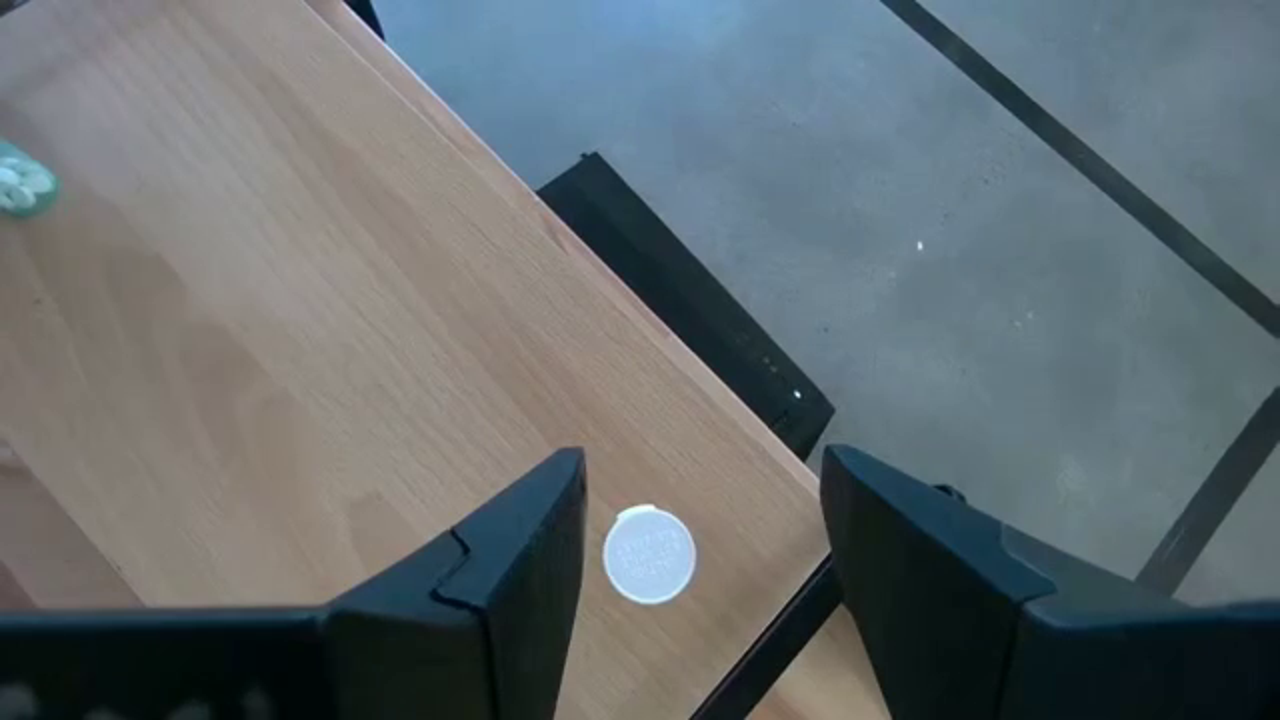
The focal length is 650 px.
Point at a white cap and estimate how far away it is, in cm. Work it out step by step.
Location: (651, 553)
Edges: (650, 505), (650, 603)
Apparent size = 603 − 505 = 98 px
True size ≈ 3.5 cm
Distance = focal length × true size ÷ apparent size = 650 × 3.5 ÷ 98 = 23.2 cm
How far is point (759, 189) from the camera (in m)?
1.397
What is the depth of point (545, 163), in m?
1.343
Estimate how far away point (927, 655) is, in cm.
7.5
